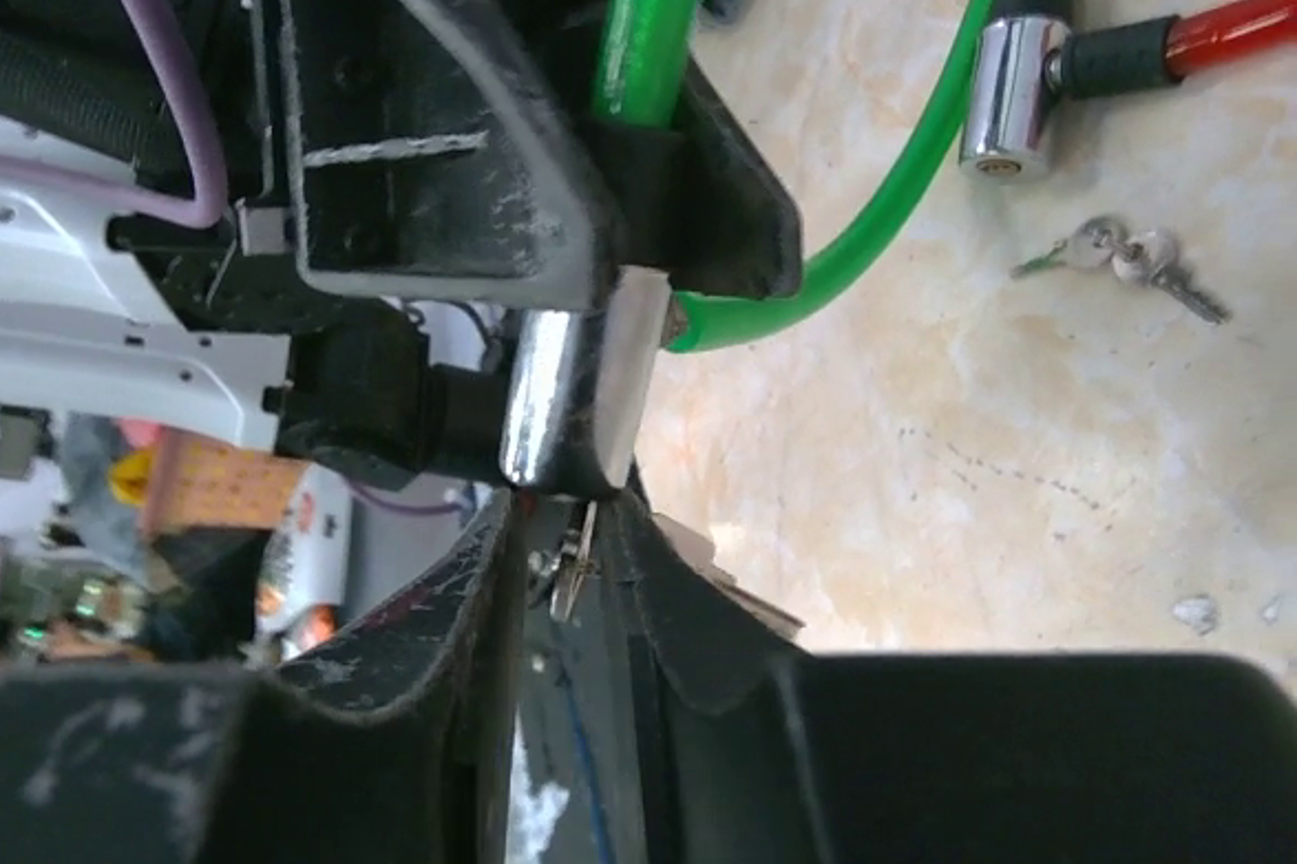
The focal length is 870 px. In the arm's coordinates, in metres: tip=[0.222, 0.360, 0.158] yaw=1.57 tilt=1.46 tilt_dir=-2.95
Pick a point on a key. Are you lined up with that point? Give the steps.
Key: pixel (571, 553)
Where the gripper would land if it went straight down: (572, 505)
Offset right in the picture ≈ -0.005 m
Offset up in the picture ≈ -0.007 m
Picture right, in the arm's axes = (cos(yaw), sin(yaw)) = (cos(1.57), sin(1.57)) = (0.001, 1.000)
Picture up, in the arm's axes = (-sin(yaw), cos(yaw)) = (-1.000, 0.001)
Move = offset right · picture right + offset up · picture up = -0.005 · (0.001, 1.000) + (-0.007) · (-1.000, 0.001) = (0.007, -0.005) m
Target = tip + move = (0.222, 0.360) + (0.007, -0.005) = (0.229, 0.355) m
Distance to move = √(0.007² + (-0.005)²) = 0.009 m
Lined up (within 0.02 m)? 0.009 < 0.02, so yes
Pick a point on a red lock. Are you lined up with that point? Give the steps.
Red lock: pixel (1119, 47)
Where the gripper would land if it went straight down: (572, 505)
Offset right in the picture ≈ 0.062 m
Offset up in the picture ≈ 0.123 m
Picture right, in the arm's axes = (cos(yaw), sin(yaw)) = (cos(1.57), sin(1.57)) = (0.001, 1.000)
Picture up, in the arm's axes = (-sin(yaw), cos(yaw)) = (-1.000, 0.001)
Move = offset right · picture right + offset up · picture up = 0.062 · (0.001, 1.000) + 0.123 · (-1.000, 0.001) = (-0.123, 0.062) m
Target = tip + move = (0.222, 0.360) + (-0.123, 0.062) = (0.099, 0.422) m
Distance to move = √((-0.123)² + 0.062²) = 0.138 m
Lined up (within 0.02 m)? 0.138 ≥ 0.02, so no
